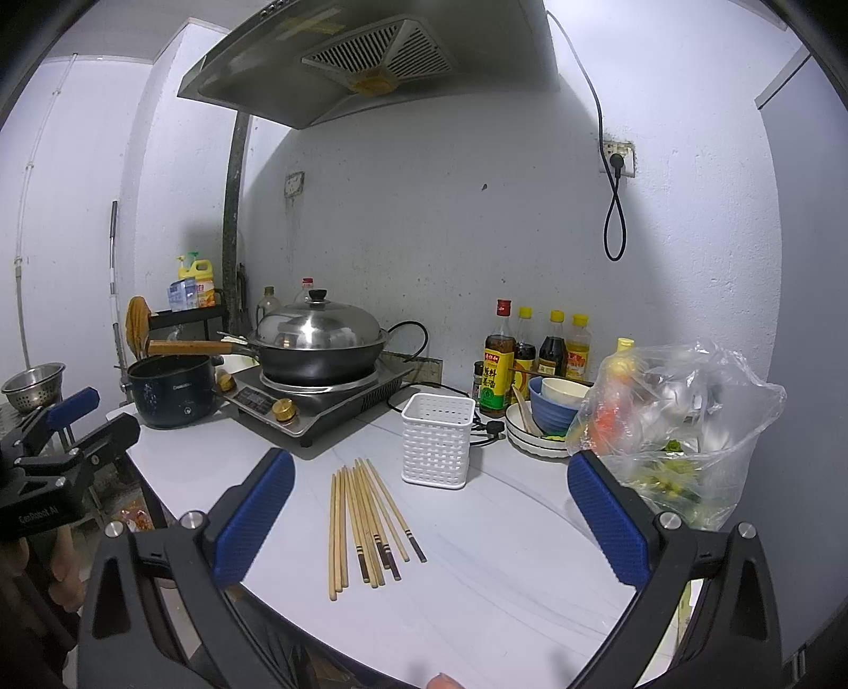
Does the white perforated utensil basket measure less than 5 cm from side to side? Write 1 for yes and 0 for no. 0
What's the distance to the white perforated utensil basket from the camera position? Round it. ~46 cm.
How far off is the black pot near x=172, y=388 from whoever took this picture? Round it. ~52 cm.
